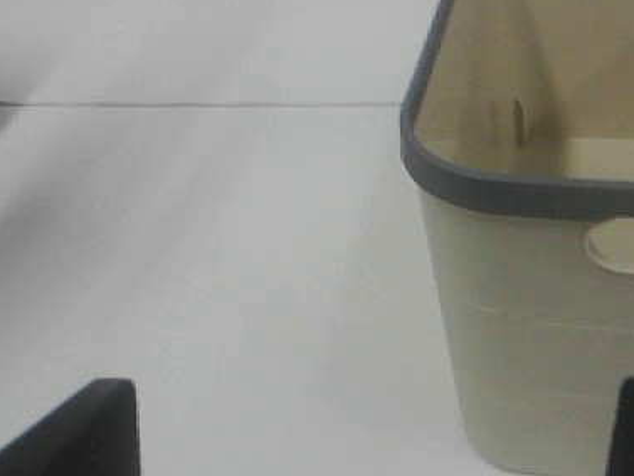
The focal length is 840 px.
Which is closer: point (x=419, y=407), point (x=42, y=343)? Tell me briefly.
Point (x=419, y=407), I think.

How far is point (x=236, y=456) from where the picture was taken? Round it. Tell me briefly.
I'd say 47 centimetres.

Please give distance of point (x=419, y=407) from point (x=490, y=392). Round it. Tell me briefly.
The distance is about 9 centimetres.

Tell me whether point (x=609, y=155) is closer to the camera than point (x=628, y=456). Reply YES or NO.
NO

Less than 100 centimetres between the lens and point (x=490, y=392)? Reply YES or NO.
YES

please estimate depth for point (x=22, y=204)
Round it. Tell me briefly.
Depth: 68 centimetres.

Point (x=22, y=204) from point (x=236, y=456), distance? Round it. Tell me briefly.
approx 32 centimetres

